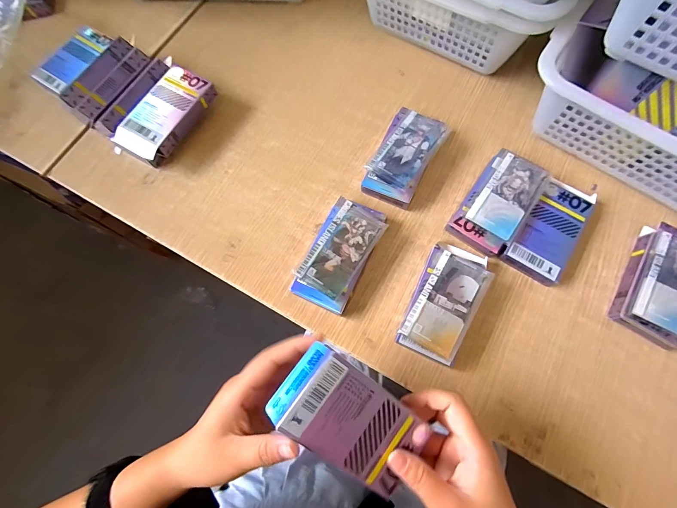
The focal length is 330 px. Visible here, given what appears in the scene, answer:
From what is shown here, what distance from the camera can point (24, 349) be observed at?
5.203 ft

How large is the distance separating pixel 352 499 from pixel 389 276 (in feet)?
0.904

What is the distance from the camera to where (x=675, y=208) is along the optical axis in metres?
0.378

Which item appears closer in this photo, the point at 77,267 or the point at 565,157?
the point at 565,157

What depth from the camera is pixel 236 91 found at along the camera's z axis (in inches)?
18.16

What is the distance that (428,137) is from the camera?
0.397m

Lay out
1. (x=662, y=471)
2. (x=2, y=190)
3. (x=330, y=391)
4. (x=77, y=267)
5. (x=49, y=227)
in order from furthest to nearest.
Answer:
(x=77, y=267), (x=49, y=227), (x=2, y=190), (x=662, y=471), (x=330, y=391)

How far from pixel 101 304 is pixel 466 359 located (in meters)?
1.954

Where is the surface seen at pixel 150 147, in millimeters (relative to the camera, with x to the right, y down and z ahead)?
(-222, -126, 393)

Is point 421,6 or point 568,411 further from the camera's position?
point 421,6

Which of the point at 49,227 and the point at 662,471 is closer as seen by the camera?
the point at 662,471

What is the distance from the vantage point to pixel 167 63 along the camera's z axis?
1.414ft

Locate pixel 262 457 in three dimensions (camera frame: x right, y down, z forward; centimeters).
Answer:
(-5.0, 13.2, 21.7)

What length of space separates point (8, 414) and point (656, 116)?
2382 millimetres

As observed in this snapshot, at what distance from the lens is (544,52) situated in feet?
1.115

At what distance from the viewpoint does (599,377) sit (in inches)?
13.39

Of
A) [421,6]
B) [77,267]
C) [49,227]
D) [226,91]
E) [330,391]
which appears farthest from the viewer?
[77,267]

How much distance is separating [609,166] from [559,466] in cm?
33.8

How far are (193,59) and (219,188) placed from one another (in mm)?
218

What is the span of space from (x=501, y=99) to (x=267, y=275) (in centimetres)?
38.8

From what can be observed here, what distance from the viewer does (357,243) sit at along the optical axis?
35.8 cm

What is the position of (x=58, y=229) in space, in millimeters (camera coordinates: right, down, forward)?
(-1230, -108, 1457)

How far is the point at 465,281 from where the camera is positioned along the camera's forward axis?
341mm
